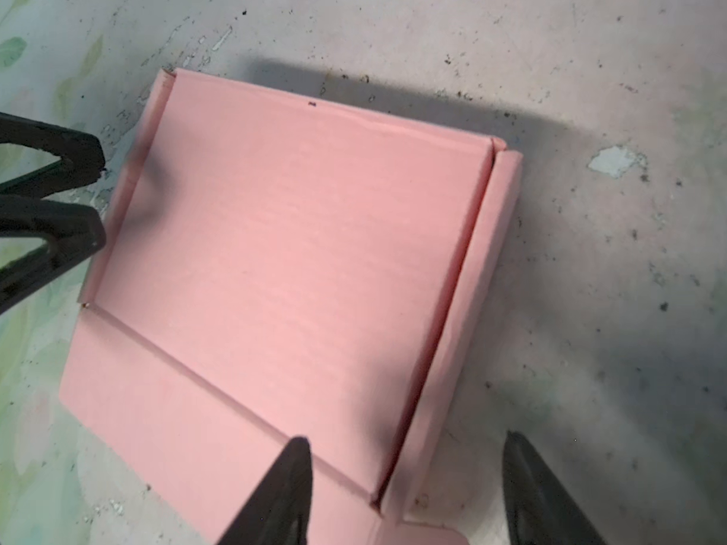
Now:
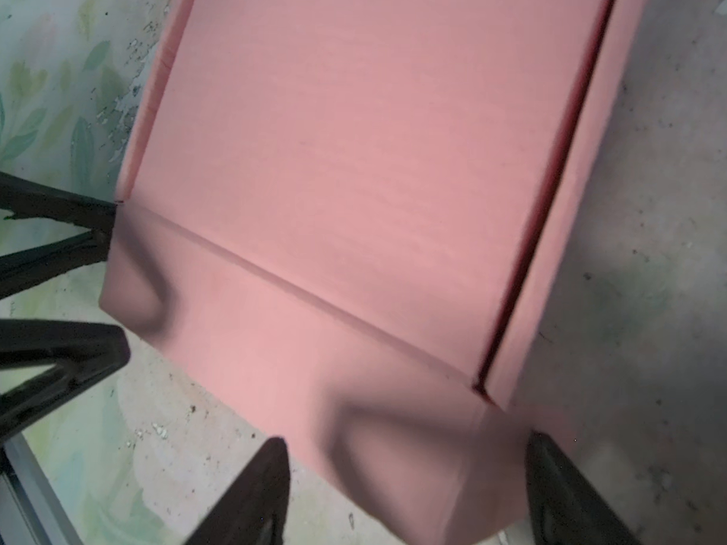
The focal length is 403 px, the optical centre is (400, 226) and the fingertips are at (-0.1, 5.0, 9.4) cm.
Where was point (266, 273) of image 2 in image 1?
[208, 385]
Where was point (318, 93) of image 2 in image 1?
[260, 228]
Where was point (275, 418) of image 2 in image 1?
[213, 518]
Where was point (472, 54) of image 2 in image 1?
[381, 214]
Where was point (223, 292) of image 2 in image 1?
[170, 397]
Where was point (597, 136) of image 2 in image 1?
[468, 299]
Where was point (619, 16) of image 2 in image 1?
[488, 202]
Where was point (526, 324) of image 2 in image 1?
[412, 451]
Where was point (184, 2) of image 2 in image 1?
[150, 126]
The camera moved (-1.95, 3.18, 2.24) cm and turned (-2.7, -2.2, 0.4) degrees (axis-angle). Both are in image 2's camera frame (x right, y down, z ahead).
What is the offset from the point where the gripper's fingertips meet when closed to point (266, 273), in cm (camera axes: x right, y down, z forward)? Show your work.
Same point in image 1: (208, 385)
Lens distortion: small, but non-square pixels can throw off triangulation
Depth by eye ≈ 11.9 cm
Right of the camera = (x − centre x) × depth ÷ focal length = (266 − 400) × 11.9 ÷ 403 = -4.0 cm
Down from the camera = (y − centre y) × depth ÷ focal length = (273 − 226) × 11.9 ÷ 403 = 1.4 cm
Offset = (right, down, depth) − fingertips = (-4.0, 1.4, 11.9) − (-0.1, 5.0, 9.4) = (-3.9, -3.6, 2.5) cm
Between the fingers? no
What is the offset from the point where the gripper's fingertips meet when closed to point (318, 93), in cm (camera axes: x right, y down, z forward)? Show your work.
Same point in image 1: (260, 228)
Lens distortion: small
Without the rotation = (260, 228) rotated by (2.7, 2.2, -0.4) degrees = (277, 210)
Disparity in y = 210 − 93 = 117 px
Pixels from centre = 210 − 226 = -16 px
Depth = (focal length × move down − pixels from centre × move ahead) ÷ disparity = (403 × 3.18 − (-16) × 2.24) ÷ 117 = (1281.54 − (-35.84)) ÷ 117 = 1317.38 ÷ 117 = 11.3 cm
Right of the camera ≈ -2.3 cm
Down from the camera ≈ -3.5 cm
Offset = (right, down, depth) − fingertips = (-2.3, -3.5, 11.3) − (-0.1, 5.0, 9.4) = (-2.2, -8.5, 1.9) cm
Between the fingers? no
